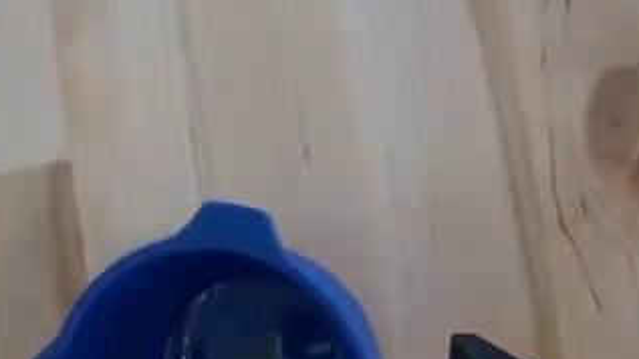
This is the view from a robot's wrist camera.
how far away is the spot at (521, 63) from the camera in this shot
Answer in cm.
Approx. 17.6 cm.
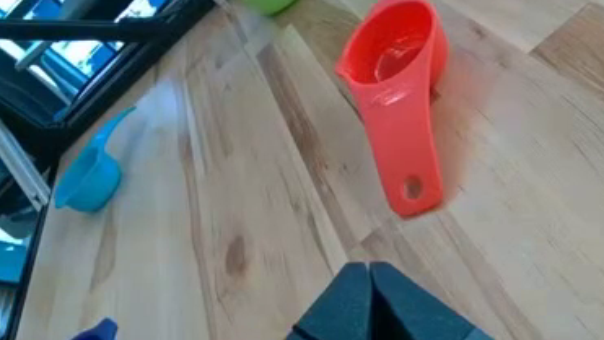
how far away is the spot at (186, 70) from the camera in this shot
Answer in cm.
Approx. 60.5 cm.
